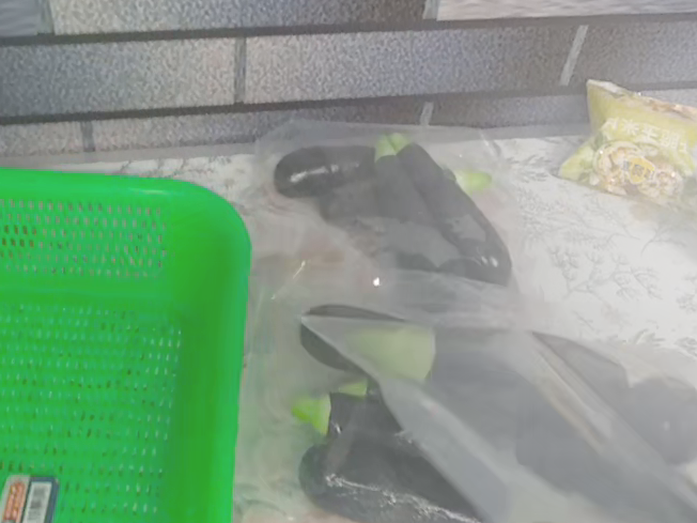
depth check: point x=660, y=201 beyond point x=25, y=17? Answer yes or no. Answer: yes
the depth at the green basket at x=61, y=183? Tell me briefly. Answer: Somewhere near 51.4 cm.
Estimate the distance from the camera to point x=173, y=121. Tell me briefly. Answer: Roughly 69.4 cm from the viewpoint.
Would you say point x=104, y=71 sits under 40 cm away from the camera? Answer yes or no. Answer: no
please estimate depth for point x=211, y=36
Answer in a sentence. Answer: That's 63.6 cm.
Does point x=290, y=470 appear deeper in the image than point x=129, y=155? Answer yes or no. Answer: no
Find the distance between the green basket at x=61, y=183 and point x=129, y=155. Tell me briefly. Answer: Roughly 17.4 cm.
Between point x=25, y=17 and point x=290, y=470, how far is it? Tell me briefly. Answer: About 40.3 cm.
